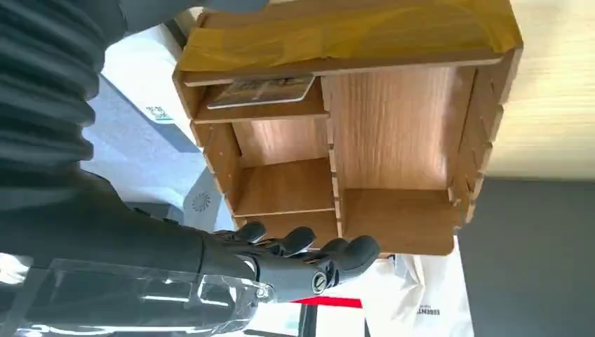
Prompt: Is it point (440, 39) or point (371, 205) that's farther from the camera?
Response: Point (371, 205).

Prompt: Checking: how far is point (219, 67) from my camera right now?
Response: 0.200 meters.

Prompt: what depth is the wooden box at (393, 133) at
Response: 0.250 meters.

